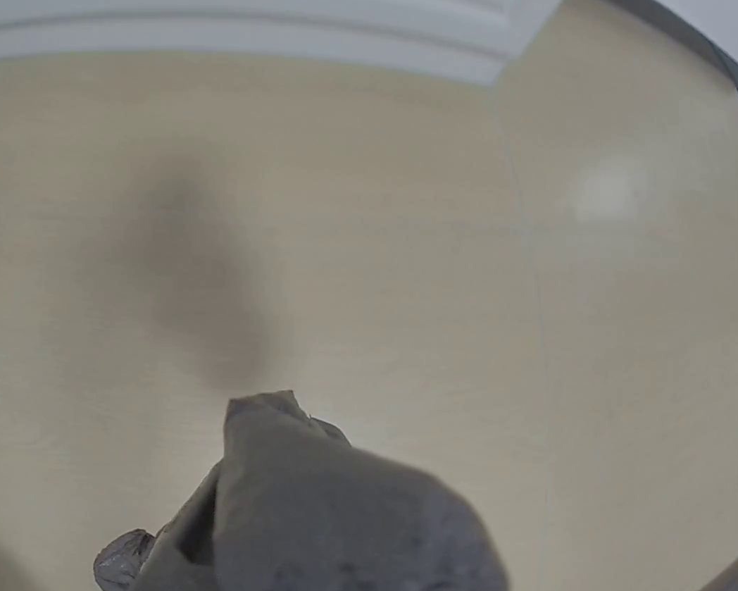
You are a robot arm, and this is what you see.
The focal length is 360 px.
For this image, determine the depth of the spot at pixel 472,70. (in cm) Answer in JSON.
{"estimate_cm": 49.6}
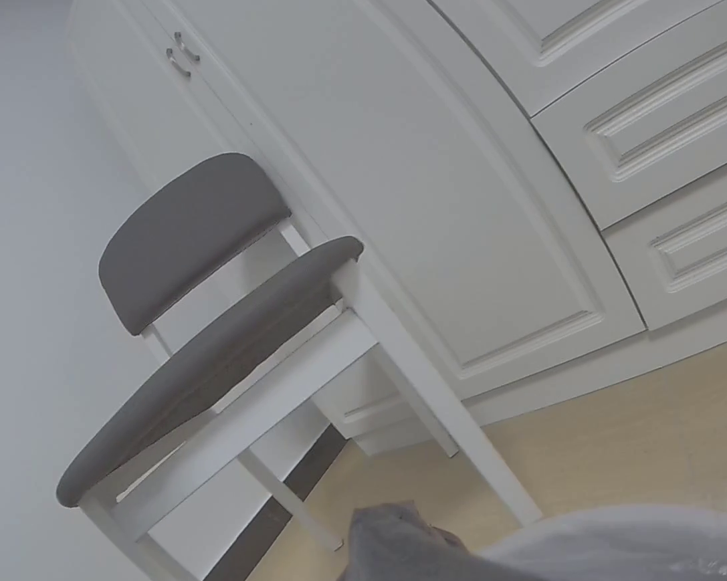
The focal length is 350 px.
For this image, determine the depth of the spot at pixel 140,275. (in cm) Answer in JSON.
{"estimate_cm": 61.6}
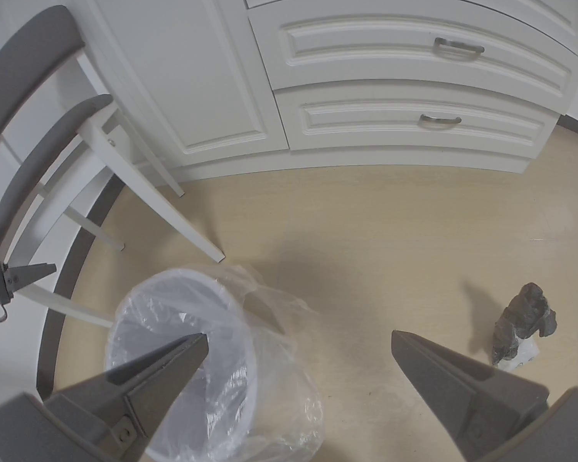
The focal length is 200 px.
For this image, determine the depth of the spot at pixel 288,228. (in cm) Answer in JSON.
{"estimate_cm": 51.8}
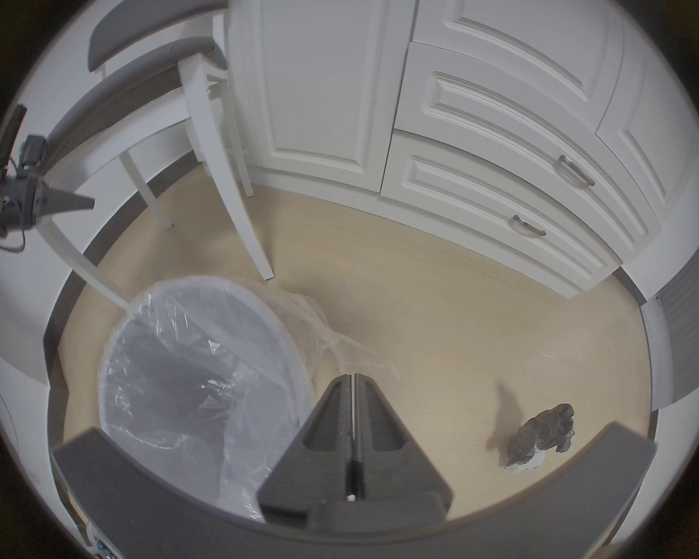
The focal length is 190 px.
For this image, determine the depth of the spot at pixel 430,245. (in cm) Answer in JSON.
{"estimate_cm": 51.6}
